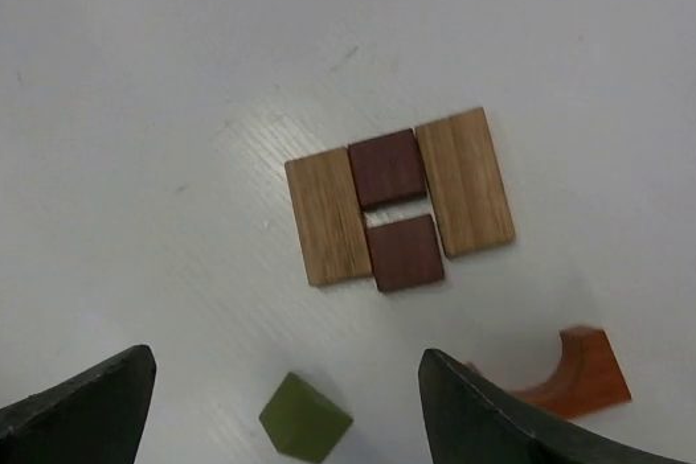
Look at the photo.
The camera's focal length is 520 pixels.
Is the olive green block at (x=304, y=419) small enough across to fit a 0.09 m opening? Yes or no?
=> yes
Pick the farther one: the reddish-orange arch at (x=572, y=377) or the olive green block at (x=304, y=419). Reply in plain English.
=> Of the reddish-orange arch at (x=572, y=377) and the olive green block at (x=304, y=419), the camera is farther from the olive green block.
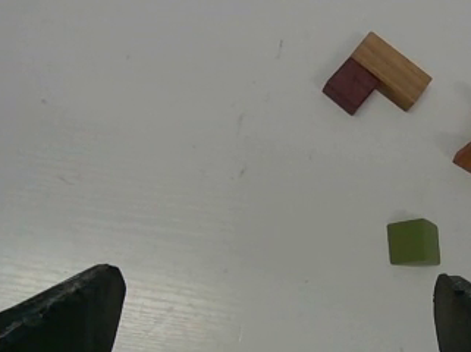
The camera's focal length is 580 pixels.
Is the green block at (x=411, y=244) small enough across to fit a 0.085 m opening? Yes or no?
=> yes
